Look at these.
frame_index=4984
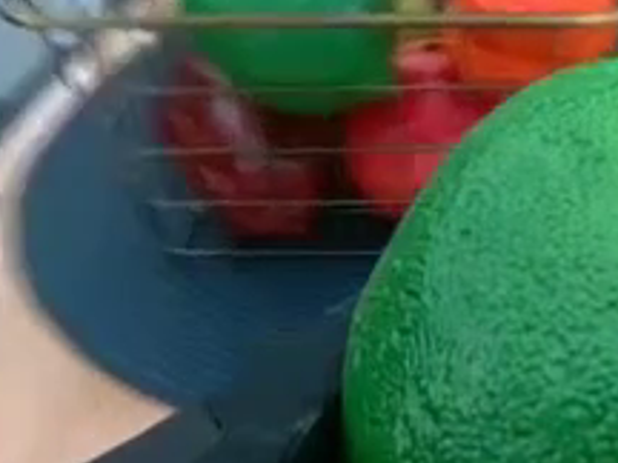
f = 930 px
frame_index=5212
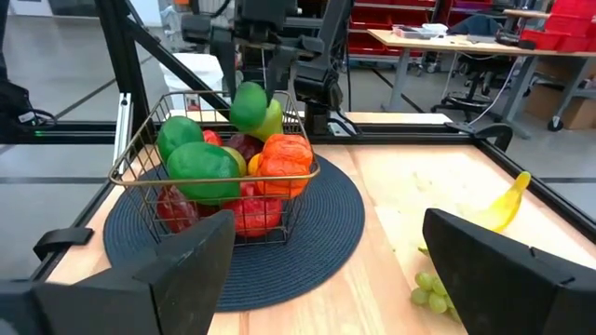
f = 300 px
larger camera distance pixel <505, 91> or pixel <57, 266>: Pixel <505, 91>.
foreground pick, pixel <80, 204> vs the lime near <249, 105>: The lime near <249, 105>.
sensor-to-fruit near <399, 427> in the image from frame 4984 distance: 7 cm.
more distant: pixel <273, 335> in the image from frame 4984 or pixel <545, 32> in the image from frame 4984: Pixel <273, 335> in the image from frame 4984.
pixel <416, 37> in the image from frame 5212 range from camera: 237 cm.
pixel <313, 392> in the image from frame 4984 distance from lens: 8 cm.
